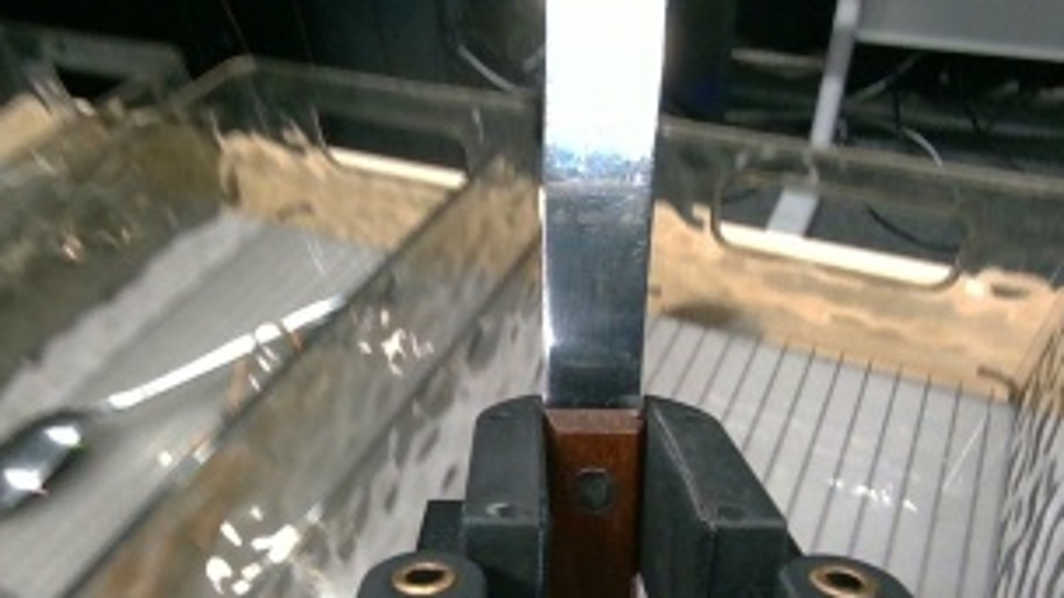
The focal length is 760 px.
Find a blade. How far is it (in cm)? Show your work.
Position in the image: (589, 117)
Edge pixels: (543, 194), (648, 196)
Size in pixels = sqrt((648 - 543)**2 + (196 - 194)**2) = 105 px
True size ~ 1.2 cm
Distance from the camera = focal length * true size / size in pixels = 760 * 1.2 / 105 = 8.7 cm
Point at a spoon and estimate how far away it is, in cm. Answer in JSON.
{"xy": [43, 445], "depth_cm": 28.2}
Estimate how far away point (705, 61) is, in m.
1.306
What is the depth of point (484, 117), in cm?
29.5
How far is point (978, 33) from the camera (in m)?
1.279
